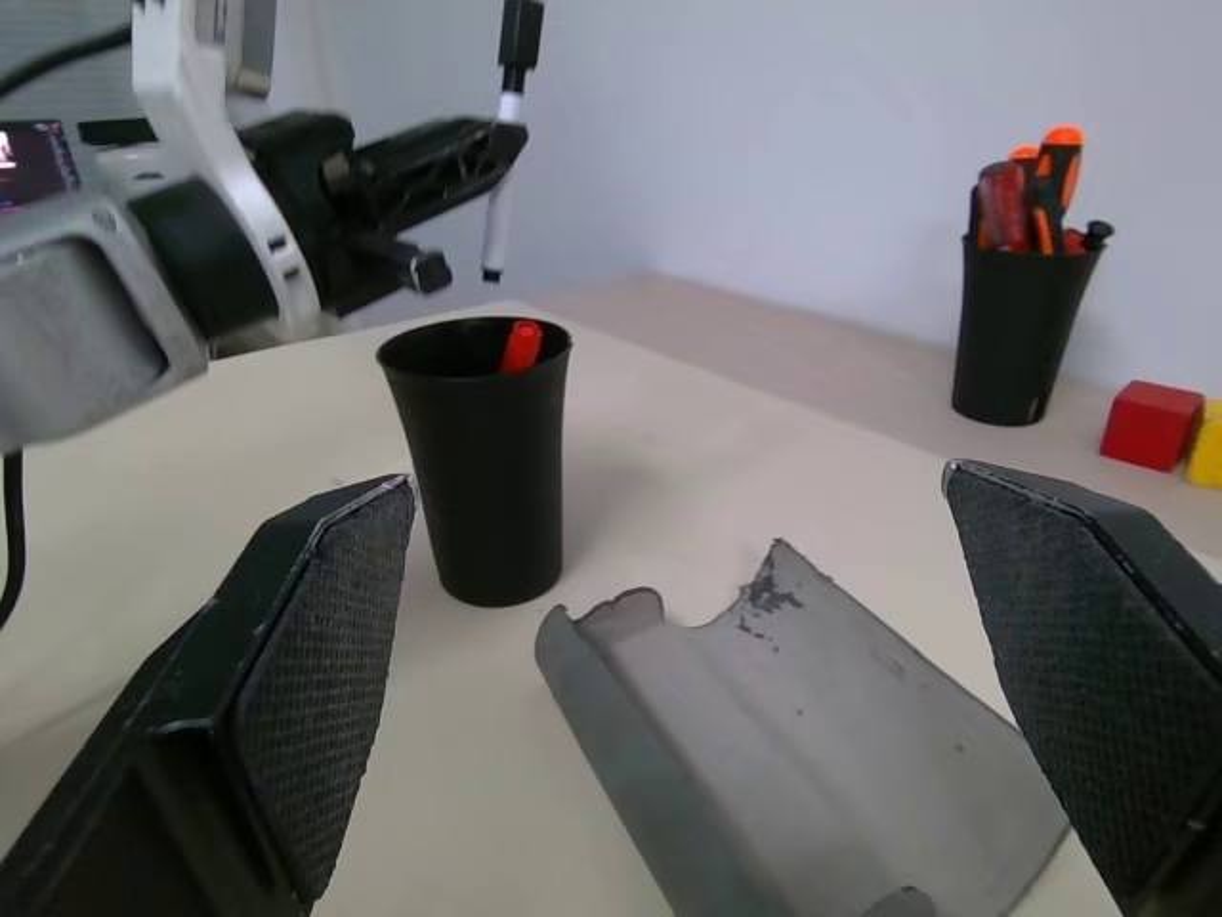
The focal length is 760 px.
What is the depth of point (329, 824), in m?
0.071
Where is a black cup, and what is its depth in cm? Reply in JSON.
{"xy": [482, 459], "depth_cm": 28.8}
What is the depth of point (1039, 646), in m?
0.079
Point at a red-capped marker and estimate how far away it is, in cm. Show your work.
Pixel: (518, 346)
Edges: (518, 371), (529, 322)
Size in pixels = √((529 − 518)² + (371 − 322)²) = 50 px
Actual size ≈ 1.7 cm
Depth = focal length × actual size / size in pixels = 760 × 1.7 / 50 = 25.8 cm
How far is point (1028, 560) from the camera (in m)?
0.082
